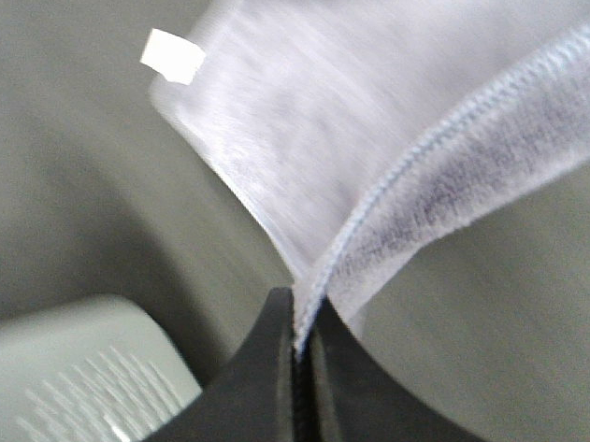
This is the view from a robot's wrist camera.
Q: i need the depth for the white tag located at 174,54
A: 12.5 inches
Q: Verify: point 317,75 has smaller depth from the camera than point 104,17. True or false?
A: true
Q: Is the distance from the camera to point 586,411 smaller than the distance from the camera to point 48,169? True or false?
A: true
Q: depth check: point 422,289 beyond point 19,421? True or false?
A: true
